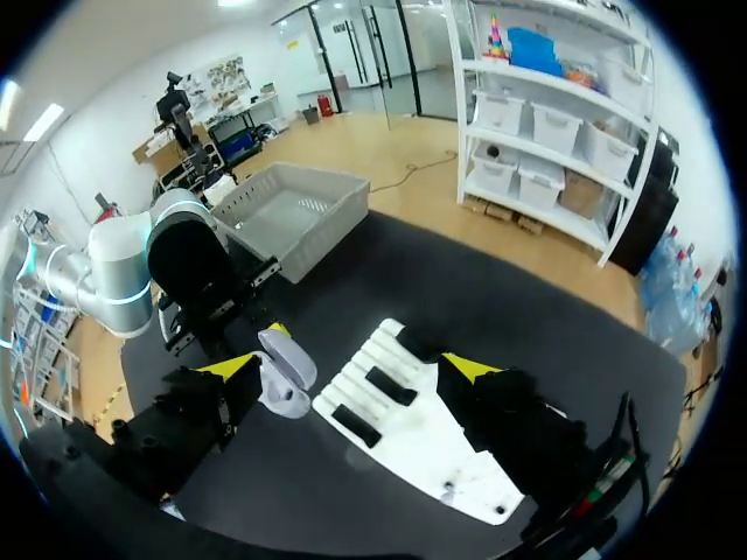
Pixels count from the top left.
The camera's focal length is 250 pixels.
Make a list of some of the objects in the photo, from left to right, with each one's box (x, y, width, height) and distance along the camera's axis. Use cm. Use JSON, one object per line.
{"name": "gray plastic crate", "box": [211, 163, 159, 121], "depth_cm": 55.6}
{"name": "red fire extinguisher", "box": [317, 94, 17, 23], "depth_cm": 345.0}
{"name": "cardboard box", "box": [463, 195, 26, 20], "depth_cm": 152.9}
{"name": "white storage bin", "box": [473, 141, 45, 54], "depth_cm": 127.1}
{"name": "white storage bin", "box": [475, 91, 49, 44], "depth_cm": 95.7}
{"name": "cardboard box", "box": [486, 203, 28, 19], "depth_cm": 144.1}
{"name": "white storage bin", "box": [518, 154, 47, 56], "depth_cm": 105.3}

